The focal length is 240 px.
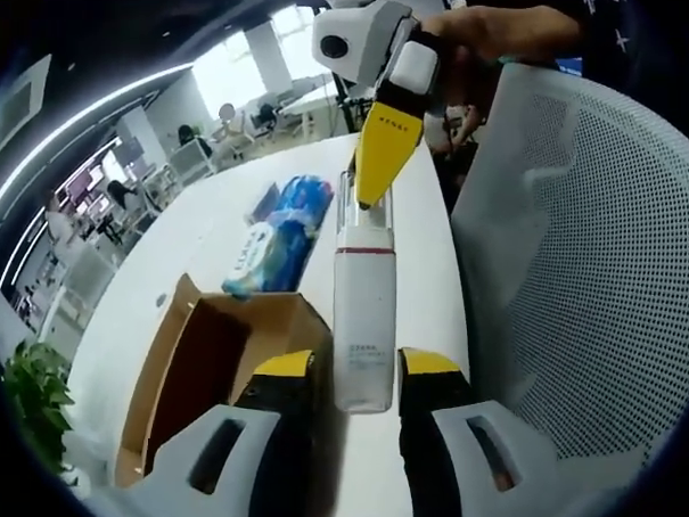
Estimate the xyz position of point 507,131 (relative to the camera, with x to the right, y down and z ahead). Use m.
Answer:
(0.180, -0.138, 0.194)

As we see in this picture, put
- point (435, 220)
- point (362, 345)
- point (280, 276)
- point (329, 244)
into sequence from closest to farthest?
point (362, 345), point (280, 276), point (435, 220), point (329, 244)

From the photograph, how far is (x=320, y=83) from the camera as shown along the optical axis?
3.740m

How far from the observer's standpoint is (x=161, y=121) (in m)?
4.047

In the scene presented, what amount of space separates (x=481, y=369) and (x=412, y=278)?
148 mm

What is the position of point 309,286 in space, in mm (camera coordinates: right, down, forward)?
(-52, 41, 351)

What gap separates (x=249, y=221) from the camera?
44.6cm

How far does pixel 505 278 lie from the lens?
0.701 feet

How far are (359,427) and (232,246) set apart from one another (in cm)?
43.3

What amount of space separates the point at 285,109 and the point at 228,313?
7.635 feet

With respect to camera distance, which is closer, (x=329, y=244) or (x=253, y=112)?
(x=329, y=244)

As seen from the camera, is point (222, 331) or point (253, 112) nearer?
point (222, 331)

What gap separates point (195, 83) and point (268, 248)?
6.274 metres

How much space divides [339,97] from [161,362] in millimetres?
1096

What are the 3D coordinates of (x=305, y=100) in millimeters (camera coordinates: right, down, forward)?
(-395, -1555, 2004)

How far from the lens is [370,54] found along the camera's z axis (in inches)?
5.06

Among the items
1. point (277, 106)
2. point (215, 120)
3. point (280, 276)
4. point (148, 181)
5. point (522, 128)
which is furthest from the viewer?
point (215, 120)

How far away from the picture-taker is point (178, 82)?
11.668 feet

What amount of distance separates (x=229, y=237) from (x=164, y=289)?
0.218 metres

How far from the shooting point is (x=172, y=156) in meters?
2.148

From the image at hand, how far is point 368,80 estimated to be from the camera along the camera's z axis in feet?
0.510

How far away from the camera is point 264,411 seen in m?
0.060

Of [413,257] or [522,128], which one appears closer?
[522,128]
